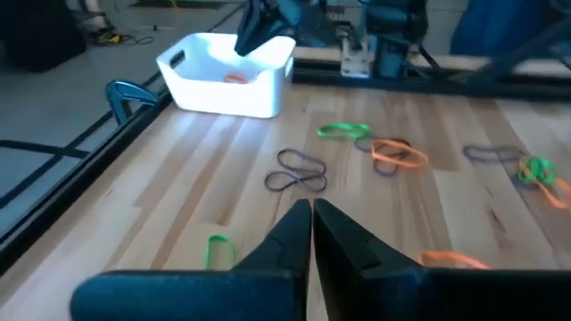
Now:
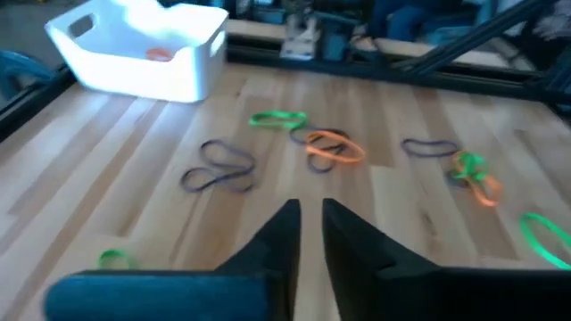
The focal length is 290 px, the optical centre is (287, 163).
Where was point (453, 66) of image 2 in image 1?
[511, 76]
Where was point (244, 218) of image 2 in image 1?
hidden
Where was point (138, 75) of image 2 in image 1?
[223, 96]
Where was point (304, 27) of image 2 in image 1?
[360, 48]
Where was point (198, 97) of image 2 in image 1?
[273, 113]
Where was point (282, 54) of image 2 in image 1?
[342, 74]
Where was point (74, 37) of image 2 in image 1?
[173, 67]
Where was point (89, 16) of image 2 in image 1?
[183, 51]
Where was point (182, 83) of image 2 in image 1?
[261, 101]
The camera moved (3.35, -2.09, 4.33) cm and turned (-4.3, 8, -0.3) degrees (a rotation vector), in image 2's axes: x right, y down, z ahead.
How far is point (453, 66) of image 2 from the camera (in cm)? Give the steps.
Same point in image 1: (511, 76)
Lens distortion: small
Corrected for the turn = (511, 76) rotated by (4.3, -8, 0.3) degrees = (457, 62)
Disparity in x = 457 − 453 = 4 px, too small to triangulate
Depth by eye ≈ 50.3 cm
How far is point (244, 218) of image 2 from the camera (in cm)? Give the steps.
Same point in image 1: hidden, so can't triangulate
Depth by eye ≈ 27.2 cm
